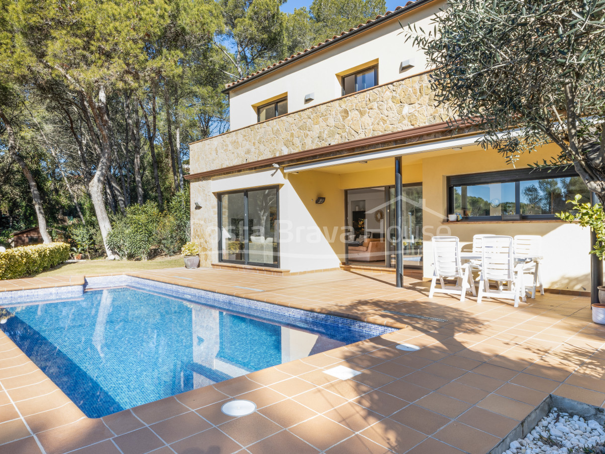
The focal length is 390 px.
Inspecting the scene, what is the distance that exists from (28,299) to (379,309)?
26.1 feet

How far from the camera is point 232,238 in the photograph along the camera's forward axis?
12247 mm

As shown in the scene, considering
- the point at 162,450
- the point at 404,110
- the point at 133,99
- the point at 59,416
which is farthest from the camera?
the point at 133,99

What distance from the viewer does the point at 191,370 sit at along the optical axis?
4.70 m

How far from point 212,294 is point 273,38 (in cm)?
1397

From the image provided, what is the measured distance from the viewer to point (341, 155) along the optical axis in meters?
8.96

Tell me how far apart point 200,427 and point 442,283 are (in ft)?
17.9

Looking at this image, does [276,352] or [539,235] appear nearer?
[276,352]

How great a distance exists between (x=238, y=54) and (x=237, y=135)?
27.9ft

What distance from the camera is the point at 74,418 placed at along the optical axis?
2.71 meters

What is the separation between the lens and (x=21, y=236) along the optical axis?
19.7 metres

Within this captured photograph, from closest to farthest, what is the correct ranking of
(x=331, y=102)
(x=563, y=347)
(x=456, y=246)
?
1. (x=563, y=347)
2. (x=456, y=246)
3. (x=331, y=102)

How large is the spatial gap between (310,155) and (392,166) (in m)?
2.31

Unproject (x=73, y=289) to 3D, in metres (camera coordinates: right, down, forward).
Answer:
(-5.49, 1.50, 9.70)

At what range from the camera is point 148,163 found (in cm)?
2394

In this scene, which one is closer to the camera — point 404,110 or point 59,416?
point 59,416

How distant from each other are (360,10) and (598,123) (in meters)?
17.5

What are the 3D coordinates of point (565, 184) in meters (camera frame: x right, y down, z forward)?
(4.85, -0.78, 7.04)

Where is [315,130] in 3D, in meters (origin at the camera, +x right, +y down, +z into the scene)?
(0.35, -2.41, 9.81)

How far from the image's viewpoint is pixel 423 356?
382cm

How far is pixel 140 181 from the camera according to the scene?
67.5 ft

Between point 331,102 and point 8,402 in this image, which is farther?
point 331,102

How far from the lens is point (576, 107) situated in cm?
236
